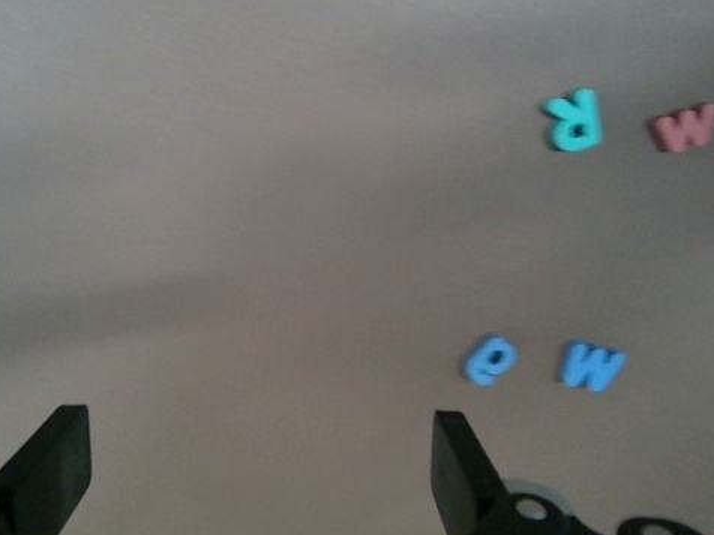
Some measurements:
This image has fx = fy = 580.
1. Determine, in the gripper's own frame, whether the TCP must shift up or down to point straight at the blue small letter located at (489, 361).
The gripper should go down.
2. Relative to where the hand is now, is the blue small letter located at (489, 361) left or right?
Right!
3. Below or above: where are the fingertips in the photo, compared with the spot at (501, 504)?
In the photo, the fingertips are above the spot at (501, 504).
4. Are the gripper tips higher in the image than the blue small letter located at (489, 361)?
No.
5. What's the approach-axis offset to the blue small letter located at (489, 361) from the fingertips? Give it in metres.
I'd say 0.213 m.
